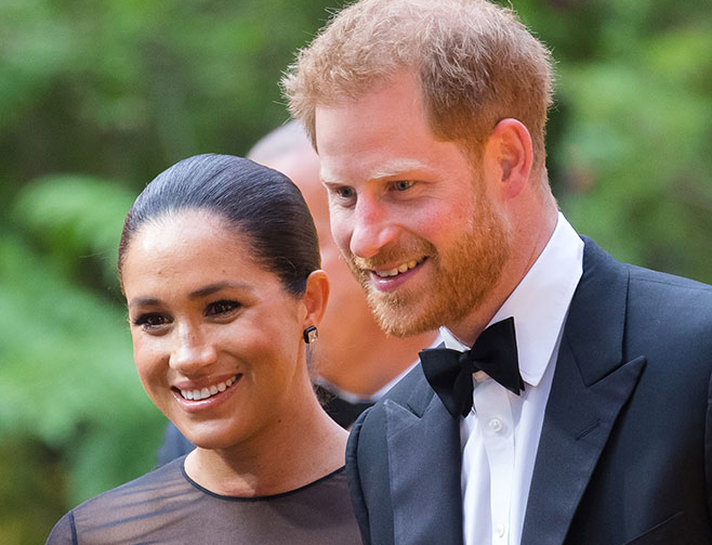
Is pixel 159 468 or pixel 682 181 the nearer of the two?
pixel 159 468

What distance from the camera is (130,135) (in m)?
14.1

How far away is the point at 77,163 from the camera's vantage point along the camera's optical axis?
46.7 ft

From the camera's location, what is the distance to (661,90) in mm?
12337

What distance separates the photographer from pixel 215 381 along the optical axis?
5.05 meters

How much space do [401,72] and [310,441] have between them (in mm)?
1380

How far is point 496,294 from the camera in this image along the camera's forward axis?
14.6ft

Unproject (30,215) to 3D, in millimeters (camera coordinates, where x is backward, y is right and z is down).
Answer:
(-12657, -1858, -328)

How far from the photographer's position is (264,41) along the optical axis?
46.6 ft

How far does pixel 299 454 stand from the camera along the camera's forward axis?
17.6 feet

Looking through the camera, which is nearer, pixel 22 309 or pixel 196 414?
pixel 196 414

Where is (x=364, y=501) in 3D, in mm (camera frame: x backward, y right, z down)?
(-4964, 18, 512)

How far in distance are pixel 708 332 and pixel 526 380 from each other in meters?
0.56

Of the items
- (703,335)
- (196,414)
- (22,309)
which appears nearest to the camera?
(703,335)

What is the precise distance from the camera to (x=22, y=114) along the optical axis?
13711mm

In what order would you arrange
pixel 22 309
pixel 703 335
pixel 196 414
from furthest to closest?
1. pixel 22 309
2. pixel 196 414
3. pixel 703 335

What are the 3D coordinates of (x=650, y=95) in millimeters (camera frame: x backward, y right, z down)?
(-12204, 1623, -971)

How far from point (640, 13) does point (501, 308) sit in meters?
8.78

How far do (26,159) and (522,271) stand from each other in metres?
9.85

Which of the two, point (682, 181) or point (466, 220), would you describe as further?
point (682, 181)

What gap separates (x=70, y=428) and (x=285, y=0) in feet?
13.3

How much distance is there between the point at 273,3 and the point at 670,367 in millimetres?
10306

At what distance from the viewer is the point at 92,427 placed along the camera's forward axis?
37.2ft
